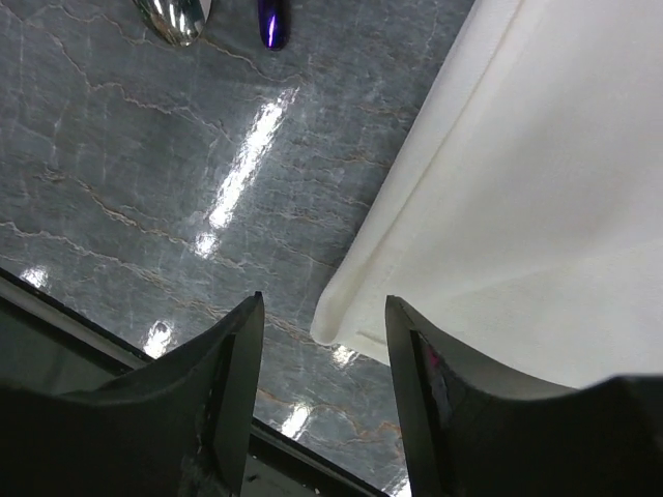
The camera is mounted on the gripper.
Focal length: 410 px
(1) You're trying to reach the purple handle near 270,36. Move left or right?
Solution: left
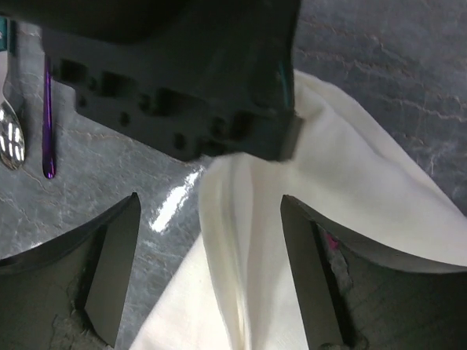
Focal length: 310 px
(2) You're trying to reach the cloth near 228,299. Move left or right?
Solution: right
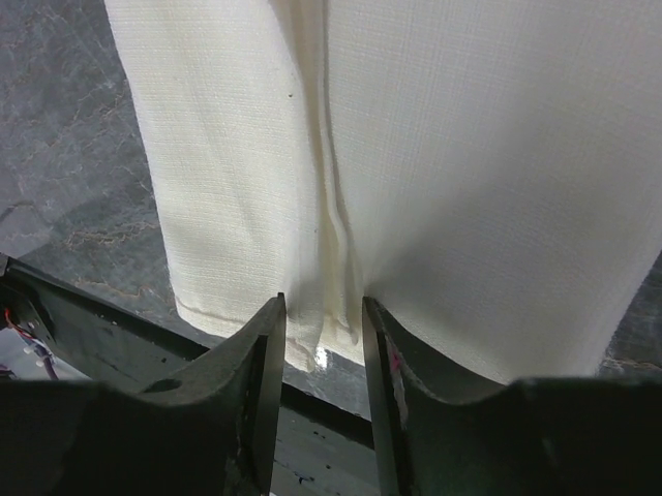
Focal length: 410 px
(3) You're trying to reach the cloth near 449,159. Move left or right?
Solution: right
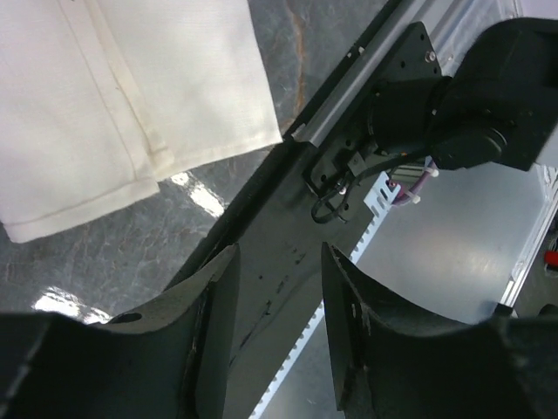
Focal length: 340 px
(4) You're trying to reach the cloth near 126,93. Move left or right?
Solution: left
